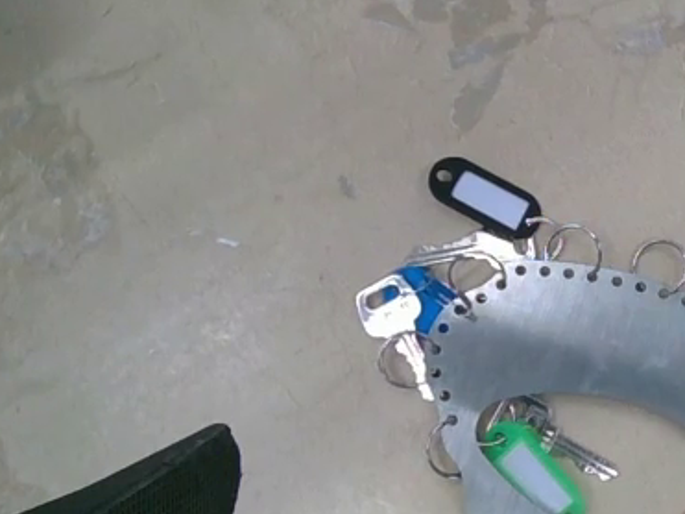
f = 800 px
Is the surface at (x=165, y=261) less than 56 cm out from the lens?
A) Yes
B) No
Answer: A
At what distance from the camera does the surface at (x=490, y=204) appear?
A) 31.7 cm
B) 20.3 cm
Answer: A
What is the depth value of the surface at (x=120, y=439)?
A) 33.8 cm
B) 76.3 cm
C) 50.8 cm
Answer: A
